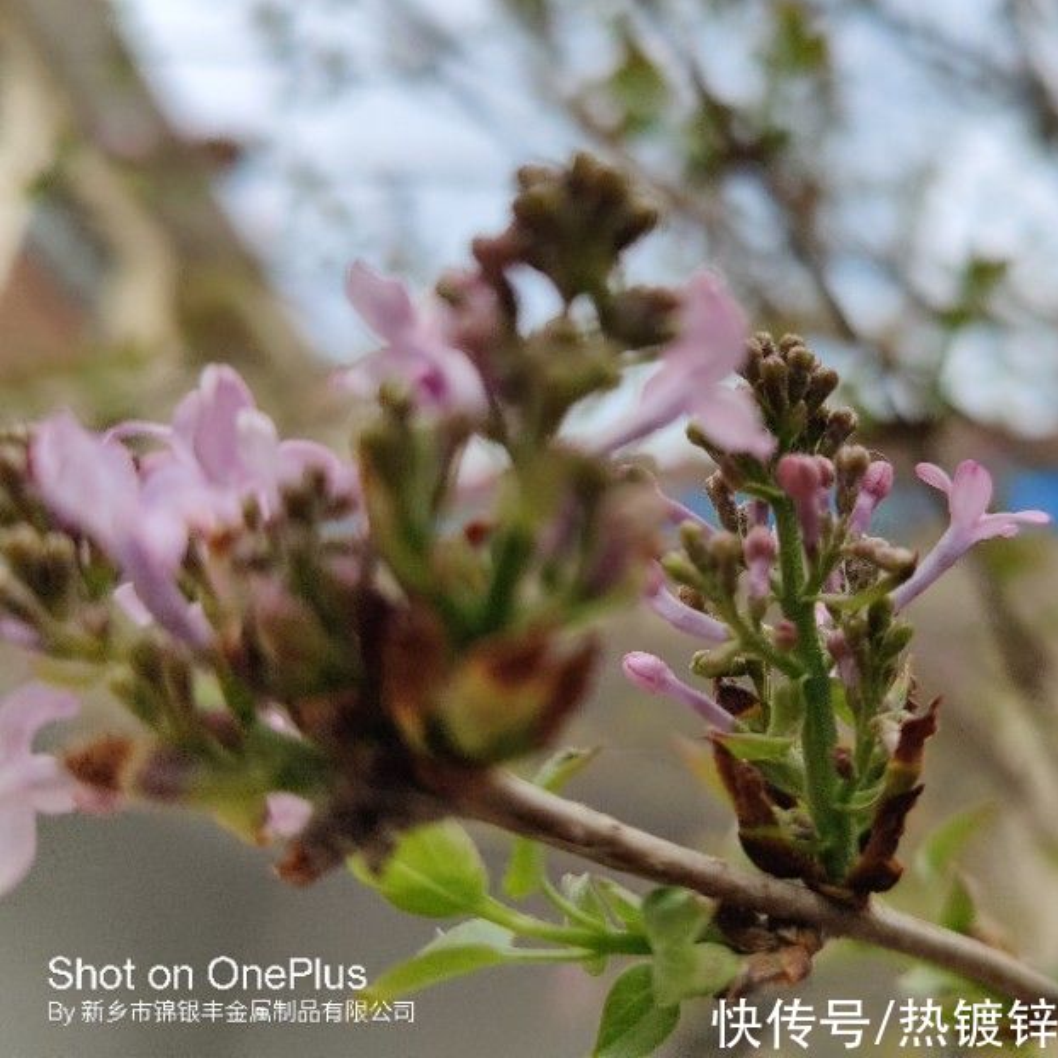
Q: Find the distance between the green stem at (812,696) and the pink flower cluster at (810,519). Use millimetres.
A: ~11 mm
Q: The small green leaf at (529,849) and the four-petaled flower at (119,517): which is further from the camera?
A: The small green leaf
Q: The four-petaled flower at (119,517): how long in millimetres?
A: ~15 mm
